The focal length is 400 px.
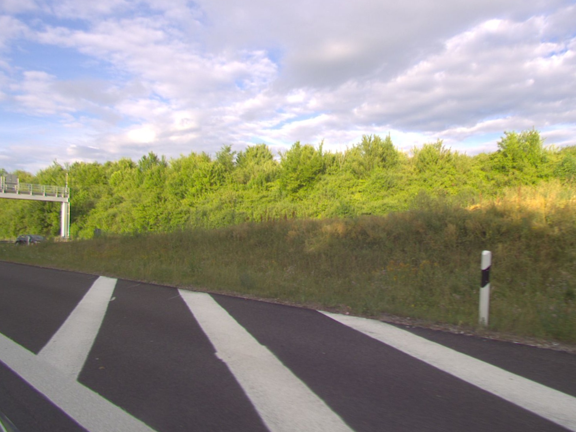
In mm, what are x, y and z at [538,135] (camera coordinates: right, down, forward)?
(29391, -9194, 45453)

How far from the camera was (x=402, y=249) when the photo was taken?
981cm

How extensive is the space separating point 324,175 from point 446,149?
53.8ft

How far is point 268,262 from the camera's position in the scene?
12.1 m

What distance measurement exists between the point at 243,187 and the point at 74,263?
41607mm

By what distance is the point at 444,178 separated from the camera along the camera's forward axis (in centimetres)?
4560

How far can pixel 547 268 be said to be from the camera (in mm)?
7275

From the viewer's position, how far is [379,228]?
36.0ft

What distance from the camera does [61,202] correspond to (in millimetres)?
59443

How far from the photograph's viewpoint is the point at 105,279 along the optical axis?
1187cm

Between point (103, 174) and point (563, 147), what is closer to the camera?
point (563, 147)

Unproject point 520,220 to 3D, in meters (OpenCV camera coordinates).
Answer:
(5.10, 0.09, 8.49)

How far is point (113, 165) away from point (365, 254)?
264ft

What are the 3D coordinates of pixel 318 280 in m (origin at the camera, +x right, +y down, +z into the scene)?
(0.73, 1.47, 9.46)

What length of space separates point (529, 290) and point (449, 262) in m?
2.06

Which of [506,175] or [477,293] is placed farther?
[506,175]

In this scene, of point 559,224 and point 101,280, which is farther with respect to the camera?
point 101,280

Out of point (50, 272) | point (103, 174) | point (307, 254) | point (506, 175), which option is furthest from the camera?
point (103, 174)

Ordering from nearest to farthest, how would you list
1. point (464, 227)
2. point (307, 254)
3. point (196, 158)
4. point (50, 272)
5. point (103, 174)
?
point (464, 227)
point (307, 254)
point (50, 272)
point (196, 158)
point (103, 174)

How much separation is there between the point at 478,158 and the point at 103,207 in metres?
54.1

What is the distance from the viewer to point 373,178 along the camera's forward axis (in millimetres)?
49158

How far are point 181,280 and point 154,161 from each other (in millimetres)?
71141

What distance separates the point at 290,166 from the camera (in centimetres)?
5447
